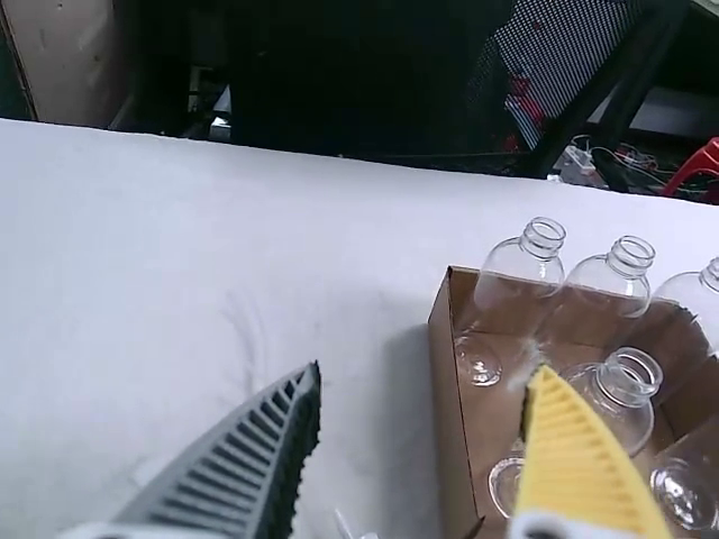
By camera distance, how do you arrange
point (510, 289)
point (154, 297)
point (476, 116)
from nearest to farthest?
point (510, 289)
point (154, 297)
point (476, 116)

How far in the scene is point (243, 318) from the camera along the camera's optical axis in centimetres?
32.1

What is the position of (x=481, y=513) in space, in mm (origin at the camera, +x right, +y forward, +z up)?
(60, 253, -121)

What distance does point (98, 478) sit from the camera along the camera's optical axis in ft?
0.792

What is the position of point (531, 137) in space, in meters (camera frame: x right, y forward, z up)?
(0.222, 0.660, 0.172)

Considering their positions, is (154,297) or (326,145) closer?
(154,297)

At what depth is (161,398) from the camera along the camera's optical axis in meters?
0.275

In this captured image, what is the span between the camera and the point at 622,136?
2062 millimetres

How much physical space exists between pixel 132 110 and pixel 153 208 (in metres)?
1.194

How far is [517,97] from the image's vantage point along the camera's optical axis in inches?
23.04

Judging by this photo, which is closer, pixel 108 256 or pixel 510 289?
pixel 510 289

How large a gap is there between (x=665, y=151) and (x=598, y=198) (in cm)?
211.6

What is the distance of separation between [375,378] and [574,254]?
0.222 metres

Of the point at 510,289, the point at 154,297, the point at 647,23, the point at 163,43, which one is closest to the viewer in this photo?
the point at 510,289

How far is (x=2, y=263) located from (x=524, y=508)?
351 millimetres

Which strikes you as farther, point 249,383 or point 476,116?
point 476,116

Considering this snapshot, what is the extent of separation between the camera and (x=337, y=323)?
0.329m

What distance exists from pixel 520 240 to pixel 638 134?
2398 millimetres

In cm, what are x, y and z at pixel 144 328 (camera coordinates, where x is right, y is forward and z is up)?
(-13.0, 30.4, -3.5)

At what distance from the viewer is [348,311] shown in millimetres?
339

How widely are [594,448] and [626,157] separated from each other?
7.730ft

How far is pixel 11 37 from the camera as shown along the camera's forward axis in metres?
0.830

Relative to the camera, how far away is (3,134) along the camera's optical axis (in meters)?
0.409
